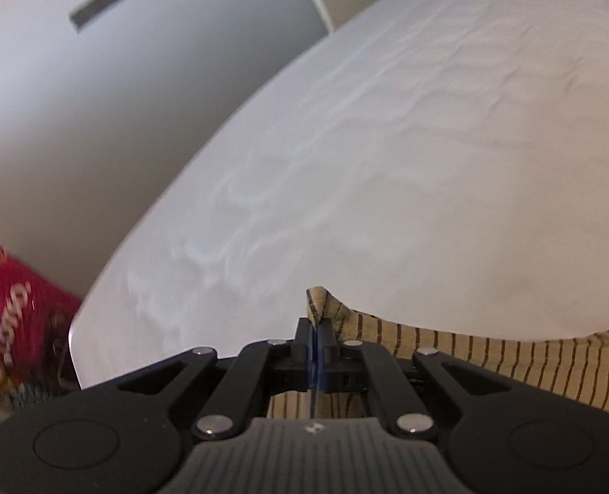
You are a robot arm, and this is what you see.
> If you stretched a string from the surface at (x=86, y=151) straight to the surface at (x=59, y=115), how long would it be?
The distance is about 7.9 in.
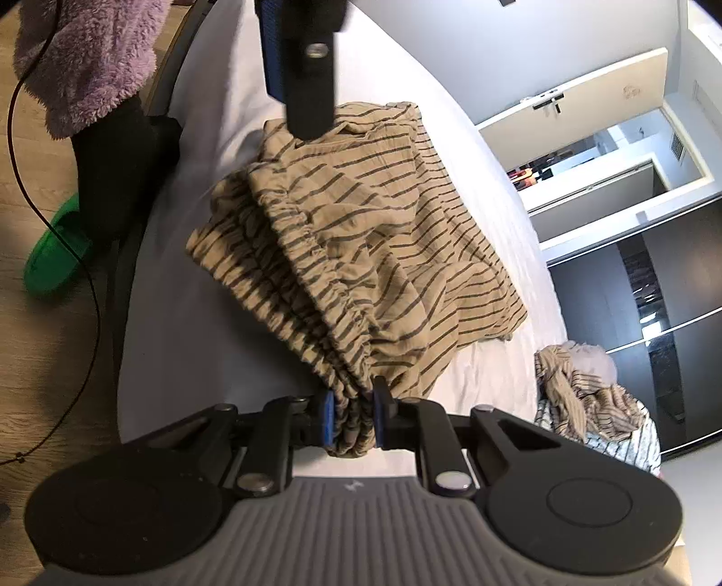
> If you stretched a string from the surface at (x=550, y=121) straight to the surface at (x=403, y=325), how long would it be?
The distance is about 105.3 in.
